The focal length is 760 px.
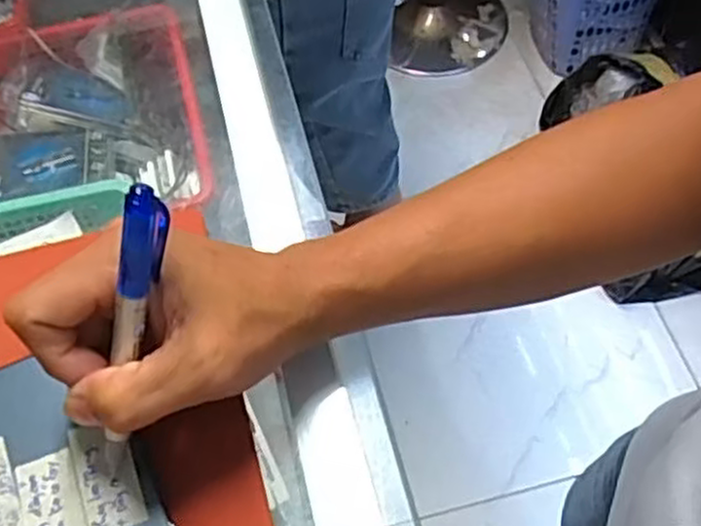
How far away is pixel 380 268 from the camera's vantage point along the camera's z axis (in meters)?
0.328

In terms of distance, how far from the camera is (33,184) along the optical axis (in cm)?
63.6

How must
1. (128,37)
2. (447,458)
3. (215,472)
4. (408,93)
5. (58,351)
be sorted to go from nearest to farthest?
(58,351) → (215,472) → (128,37) → (447,458) → (408,93)

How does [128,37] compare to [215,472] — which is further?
[128,37]

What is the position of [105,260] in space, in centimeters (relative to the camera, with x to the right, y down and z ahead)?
(-8.8, 0.0, 27.4)

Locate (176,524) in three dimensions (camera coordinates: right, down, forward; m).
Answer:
(-0.071, 0.107, 0.303)

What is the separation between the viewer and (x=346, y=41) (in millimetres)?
905

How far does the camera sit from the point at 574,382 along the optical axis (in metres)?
1.411

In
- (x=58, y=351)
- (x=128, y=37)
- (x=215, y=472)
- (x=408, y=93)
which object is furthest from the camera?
(x=408, y=93)

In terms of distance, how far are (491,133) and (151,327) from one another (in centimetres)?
160.9

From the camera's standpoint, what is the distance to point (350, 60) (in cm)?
92.5

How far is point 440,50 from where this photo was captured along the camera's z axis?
1.850m

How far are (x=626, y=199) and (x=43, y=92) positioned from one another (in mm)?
545

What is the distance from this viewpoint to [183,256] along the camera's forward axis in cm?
28.9

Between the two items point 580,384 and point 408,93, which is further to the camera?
point 408,93

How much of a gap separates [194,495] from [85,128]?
1.515ft

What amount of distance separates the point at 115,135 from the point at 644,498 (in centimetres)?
52.5

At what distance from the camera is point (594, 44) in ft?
5.614

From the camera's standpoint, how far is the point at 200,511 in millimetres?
310

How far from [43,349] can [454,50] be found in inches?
67.81

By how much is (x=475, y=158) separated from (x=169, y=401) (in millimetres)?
1587

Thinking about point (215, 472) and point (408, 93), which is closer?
point (215, 472)

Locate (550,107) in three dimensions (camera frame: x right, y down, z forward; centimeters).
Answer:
(43.5, -33.5, 166.6)
